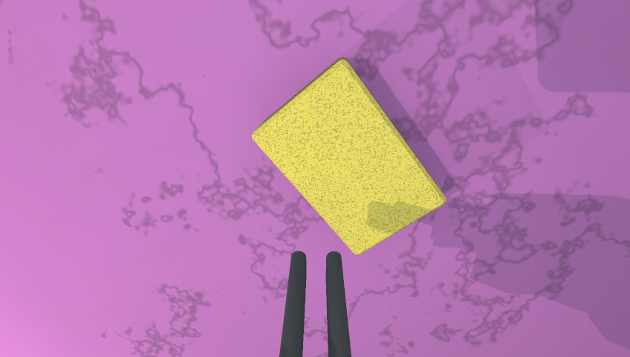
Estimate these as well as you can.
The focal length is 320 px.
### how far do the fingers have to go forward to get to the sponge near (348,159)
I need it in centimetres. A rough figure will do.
Looks like 6 cm.

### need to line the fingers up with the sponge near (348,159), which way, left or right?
I'm going with right.

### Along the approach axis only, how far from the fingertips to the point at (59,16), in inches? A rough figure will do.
Roughly 4 in ahead of the tips.

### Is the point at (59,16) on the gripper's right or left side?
Looks like left.

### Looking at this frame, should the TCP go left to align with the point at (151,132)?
yes

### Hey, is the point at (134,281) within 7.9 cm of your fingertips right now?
no

